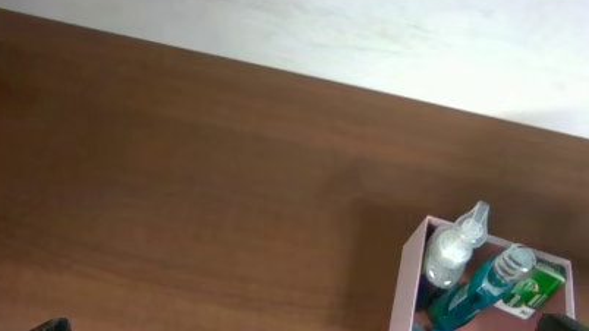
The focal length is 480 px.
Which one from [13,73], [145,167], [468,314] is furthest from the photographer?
[13,73]

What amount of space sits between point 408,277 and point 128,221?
1.209 feet

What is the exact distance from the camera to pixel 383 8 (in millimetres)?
698

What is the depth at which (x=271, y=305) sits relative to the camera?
59.5cm

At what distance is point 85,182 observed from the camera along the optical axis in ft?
2.158

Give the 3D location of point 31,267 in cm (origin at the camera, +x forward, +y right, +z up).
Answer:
(58.3, -31.8, -12.4)

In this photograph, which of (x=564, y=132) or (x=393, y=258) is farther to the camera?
(x=564, y=132)

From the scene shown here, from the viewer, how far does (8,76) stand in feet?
2.430

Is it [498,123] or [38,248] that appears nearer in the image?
[38,248]

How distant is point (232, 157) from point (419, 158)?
298 millimetres

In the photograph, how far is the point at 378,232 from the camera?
0.674m

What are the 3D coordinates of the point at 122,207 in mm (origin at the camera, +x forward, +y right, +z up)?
(644, -229, -56)

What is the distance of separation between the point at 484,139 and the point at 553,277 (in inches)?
11.75

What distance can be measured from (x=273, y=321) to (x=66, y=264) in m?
0.263

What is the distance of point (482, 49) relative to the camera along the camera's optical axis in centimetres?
72.8

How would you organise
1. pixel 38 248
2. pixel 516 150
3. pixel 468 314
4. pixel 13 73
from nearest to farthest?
pixel 468 314
pixel 38 248
pixel 13 73
pixel 516 150

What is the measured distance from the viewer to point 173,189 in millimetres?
669

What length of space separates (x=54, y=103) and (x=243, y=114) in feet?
0.924

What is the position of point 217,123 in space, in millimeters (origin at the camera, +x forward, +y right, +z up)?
(744, -118, 64)

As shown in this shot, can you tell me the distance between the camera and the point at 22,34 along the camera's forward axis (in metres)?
0.796

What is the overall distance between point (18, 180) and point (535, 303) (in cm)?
69.9

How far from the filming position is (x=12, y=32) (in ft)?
2.607

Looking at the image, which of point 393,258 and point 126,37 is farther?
point 126,37
